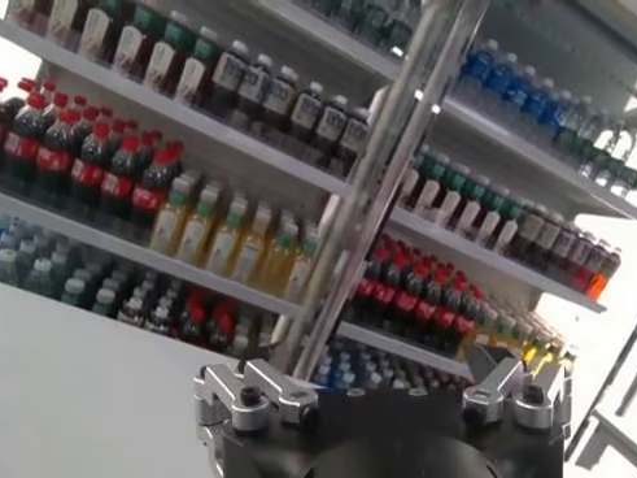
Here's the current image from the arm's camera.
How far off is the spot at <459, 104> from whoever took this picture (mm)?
about 1212 mm
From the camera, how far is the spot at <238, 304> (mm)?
about 1320 mm
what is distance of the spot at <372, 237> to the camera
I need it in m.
about 1.069 m
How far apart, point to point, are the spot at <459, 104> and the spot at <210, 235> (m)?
about 0.790 m
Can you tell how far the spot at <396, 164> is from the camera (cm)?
about 103.8 cm
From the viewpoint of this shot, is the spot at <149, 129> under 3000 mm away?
yes
